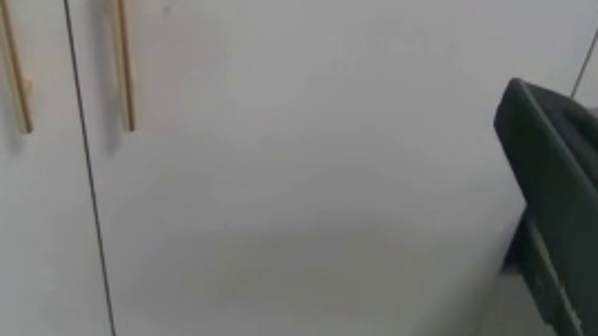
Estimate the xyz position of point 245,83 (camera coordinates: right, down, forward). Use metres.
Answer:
(-0.043, -0.066, 0.570)

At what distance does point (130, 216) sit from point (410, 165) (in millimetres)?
256

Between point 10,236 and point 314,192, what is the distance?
28.5 centimetres

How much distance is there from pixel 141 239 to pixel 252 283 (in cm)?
13.6

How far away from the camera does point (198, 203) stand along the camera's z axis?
2.155 ft

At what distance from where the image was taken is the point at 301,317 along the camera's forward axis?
0.810 m

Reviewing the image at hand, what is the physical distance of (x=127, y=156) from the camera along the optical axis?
23.74 inches

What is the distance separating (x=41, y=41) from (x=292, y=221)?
0.296 metres

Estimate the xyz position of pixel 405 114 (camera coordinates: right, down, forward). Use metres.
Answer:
(0.085, -0.044, 0.623)

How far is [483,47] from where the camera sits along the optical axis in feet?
1.927

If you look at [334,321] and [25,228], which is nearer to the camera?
[25,228]

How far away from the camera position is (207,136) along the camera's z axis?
0.603 meters

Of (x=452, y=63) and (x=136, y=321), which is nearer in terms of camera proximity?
(x=452, y=63)

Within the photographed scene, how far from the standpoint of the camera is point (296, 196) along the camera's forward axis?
2.205 feet

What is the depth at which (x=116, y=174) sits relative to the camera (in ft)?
2.019

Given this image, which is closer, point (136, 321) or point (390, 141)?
point (390, 141)

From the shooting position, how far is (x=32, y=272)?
68.8 centimetres

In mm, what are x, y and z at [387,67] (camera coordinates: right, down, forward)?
(67, -78, 585)

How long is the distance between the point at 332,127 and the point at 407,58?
8.5 centimetres

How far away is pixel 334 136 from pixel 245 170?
0.082 metres

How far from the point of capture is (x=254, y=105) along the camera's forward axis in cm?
58.7
